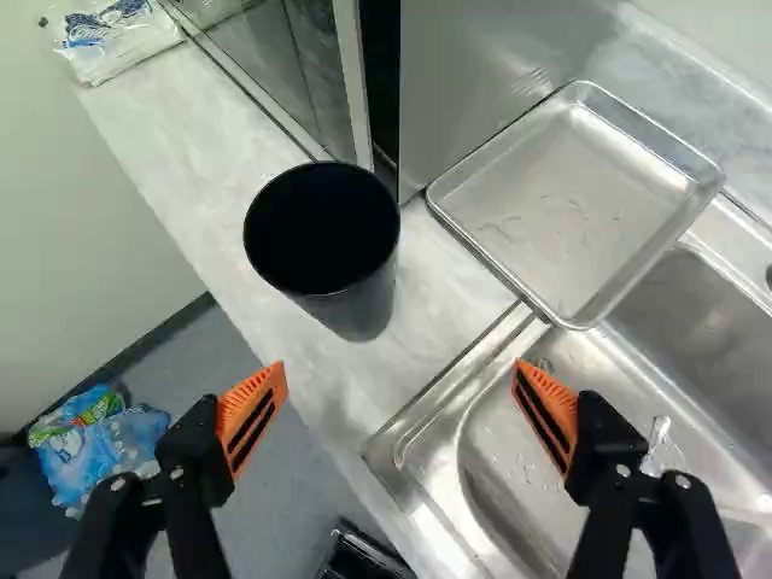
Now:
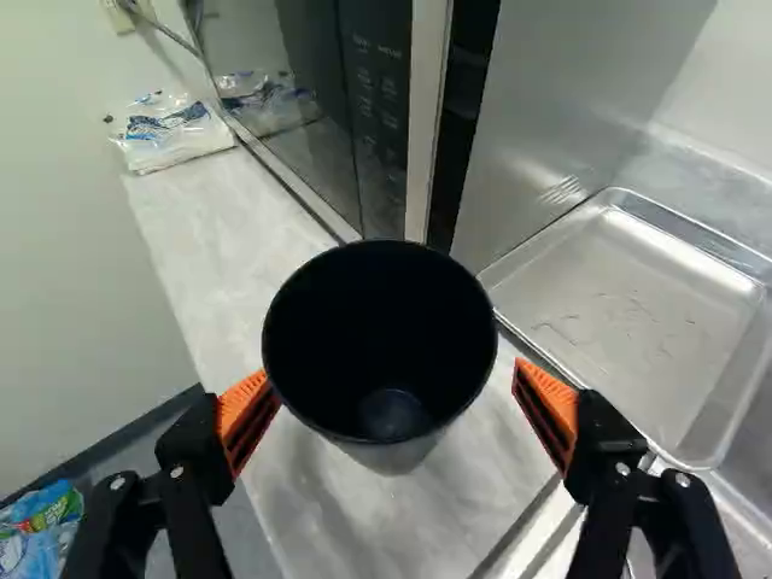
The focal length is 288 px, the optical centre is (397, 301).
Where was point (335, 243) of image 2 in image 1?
[303, 153]
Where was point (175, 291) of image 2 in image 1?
[161, 209]
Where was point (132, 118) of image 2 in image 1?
[68, 18]
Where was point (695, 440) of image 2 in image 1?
[587, 311]
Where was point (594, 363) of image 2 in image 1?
[524, 256]
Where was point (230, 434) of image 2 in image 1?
on the gripper
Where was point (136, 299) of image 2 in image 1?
[120, 219]
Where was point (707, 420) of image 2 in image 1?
[602, 296]
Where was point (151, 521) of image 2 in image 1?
on the gripper
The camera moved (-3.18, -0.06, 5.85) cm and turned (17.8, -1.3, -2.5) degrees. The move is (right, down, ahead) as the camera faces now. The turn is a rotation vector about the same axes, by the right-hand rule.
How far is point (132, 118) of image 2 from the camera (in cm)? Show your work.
In image 1: (68, 18)
Lens distortion: too large to triangulate
Depth ≈ 47.6 cm
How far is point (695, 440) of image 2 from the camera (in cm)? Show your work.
In image 1: (587, 311)
Lens distortion: too large to triangulate
Depth ≈ 22.1 cm
